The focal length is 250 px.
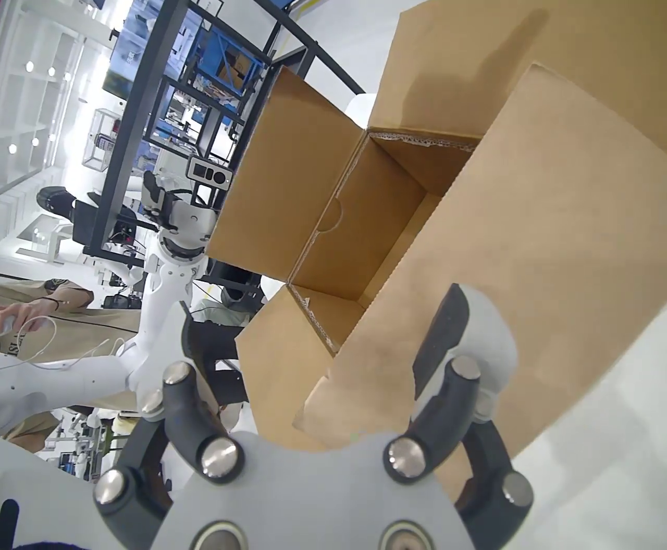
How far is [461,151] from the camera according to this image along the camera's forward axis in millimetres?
216

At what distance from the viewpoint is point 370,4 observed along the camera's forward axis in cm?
179.7

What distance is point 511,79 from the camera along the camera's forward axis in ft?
0.542

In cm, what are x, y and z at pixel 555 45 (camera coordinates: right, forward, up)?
(14.8, 14.0, 14.9)

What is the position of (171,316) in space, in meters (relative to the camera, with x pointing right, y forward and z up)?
(-0.062, 0.100, -0.017)

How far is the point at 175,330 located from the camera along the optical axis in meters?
0.094

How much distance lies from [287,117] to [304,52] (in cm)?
58.9

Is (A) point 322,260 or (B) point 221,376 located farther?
(B) point 221,376

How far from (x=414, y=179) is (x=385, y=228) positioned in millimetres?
87

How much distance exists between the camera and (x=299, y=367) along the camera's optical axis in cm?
28.5

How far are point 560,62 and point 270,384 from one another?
0.379 m

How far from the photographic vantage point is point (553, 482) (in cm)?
22.3

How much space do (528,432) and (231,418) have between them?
4.737 ft

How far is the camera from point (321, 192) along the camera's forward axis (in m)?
0.336

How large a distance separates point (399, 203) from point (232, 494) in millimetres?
402

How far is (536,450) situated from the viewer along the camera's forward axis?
0.241 metres

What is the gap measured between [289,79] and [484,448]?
1.121 ft

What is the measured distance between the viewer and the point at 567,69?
137 millimetres

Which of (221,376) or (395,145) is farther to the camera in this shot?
(221,376)

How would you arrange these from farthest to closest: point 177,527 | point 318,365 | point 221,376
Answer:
point 221,376
point 318,365
point 177,527

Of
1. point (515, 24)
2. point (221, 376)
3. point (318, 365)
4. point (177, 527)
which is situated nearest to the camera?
point (177, 527)

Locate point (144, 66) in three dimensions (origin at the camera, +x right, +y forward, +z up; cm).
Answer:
(-41.5, 52.7, 47.5)

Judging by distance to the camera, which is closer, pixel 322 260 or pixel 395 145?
pixel 395 145
